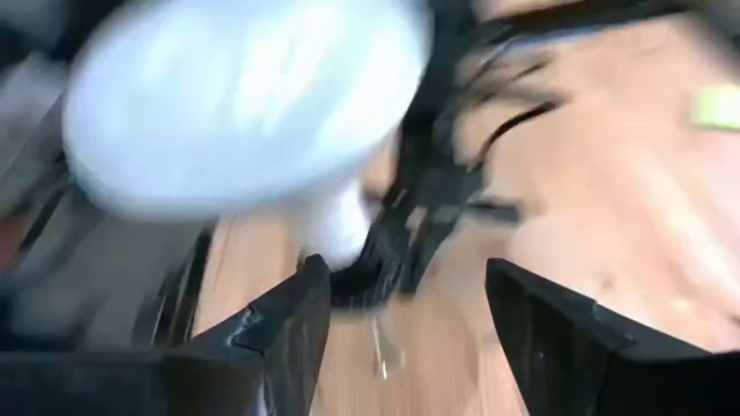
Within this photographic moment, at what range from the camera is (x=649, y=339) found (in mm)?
62

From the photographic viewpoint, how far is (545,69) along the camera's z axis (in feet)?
1.843

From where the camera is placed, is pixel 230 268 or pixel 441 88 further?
pixel 230 268

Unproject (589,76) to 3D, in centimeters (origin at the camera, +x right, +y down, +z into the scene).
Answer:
(30.6, -19.2, 53.6)

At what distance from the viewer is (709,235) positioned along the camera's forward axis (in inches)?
14.55

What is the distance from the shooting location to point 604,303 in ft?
1.142

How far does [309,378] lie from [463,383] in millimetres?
285

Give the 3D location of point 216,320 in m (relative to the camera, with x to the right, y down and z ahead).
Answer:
(-0.173, 0.120, 0.402)

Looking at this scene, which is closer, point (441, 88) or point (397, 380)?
point (441, 88)

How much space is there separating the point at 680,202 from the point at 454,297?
0.264 meters

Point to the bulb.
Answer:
(231, 104)

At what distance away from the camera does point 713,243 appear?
364mm

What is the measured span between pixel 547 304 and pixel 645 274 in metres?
0.363

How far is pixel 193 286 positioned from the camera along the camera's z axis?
432 millimetres

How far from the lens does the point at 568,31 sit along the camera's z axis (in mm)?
604

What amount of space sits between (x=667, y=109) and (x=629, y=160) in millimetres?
109

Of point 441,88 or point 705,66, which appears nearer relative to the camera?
point 441,88

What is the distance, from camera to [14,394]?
35mm
